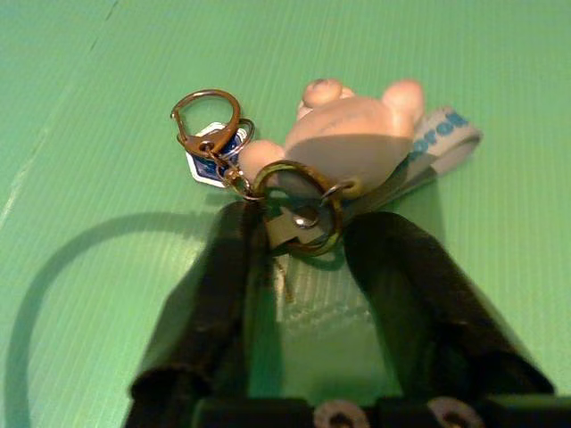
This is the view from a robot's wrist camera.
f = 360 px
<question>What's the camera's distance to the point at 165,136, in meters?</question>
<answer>Around 0.126 m.</answer>
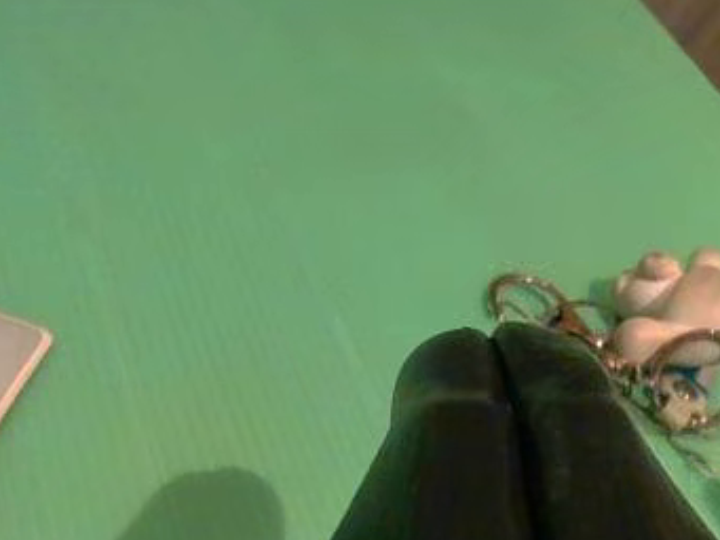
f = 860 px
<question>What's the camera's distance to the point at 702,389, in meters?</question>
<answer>Around 0.229 m.</answer>
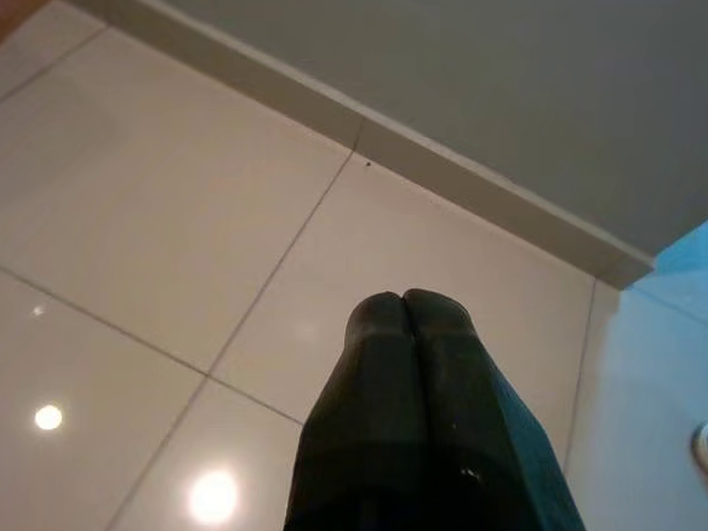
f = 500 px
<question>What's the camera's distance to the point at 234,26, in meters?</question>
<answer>Around 0.866 m.</answer>
